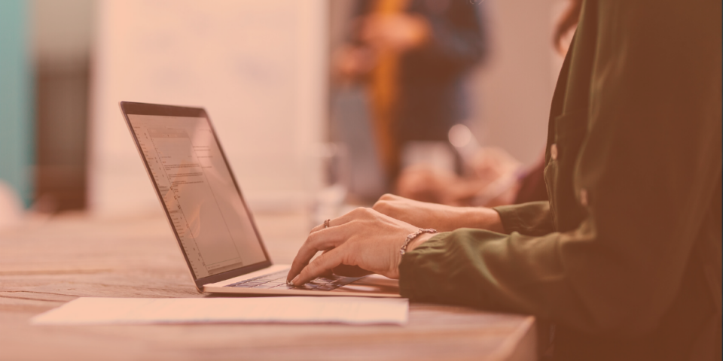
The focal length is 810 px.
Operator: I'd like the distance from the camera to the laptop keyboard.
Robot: 32.7 inches
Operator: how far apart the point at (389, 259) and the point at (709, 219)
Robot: 11.2 inches
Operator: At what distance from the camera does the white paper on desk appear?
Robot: 27.5 inches
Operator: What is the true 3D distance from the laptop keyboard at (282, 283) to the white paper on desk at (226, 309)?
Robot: 5.4 inches
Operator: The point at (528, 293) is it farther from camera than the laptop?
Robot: nope
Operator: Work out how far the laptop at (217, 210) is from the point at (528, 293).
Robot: 14.3 inches
